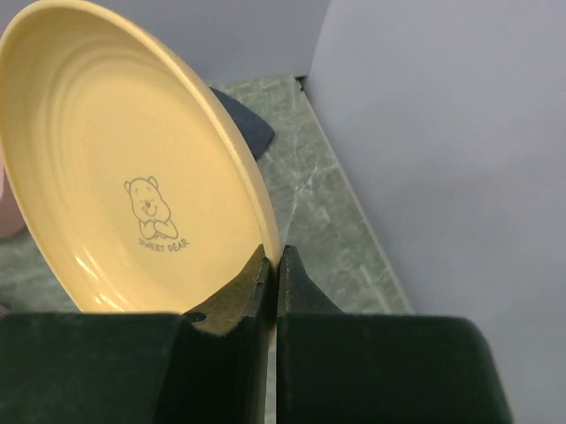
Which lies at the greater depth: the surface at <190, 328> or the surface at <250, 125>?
Looks like the surface at <250, 125>.

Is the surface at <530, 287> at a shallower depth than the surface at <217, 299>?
no

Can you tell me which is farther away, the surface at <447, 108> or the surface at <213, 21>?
The surface at <213, 21>, it's more distant.

